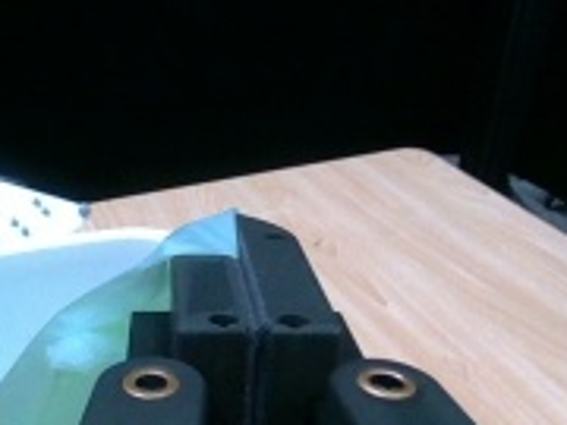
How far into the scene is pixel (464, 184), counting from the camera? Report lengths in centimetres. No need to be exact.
71 centimetres.
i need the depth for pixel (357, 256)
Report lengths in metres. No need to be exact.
0.58 metres.
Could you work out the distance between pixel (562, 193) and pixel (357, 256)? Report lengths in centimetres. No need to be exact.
128 centimetres.
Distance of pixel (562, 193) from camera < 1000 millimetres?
Nope.
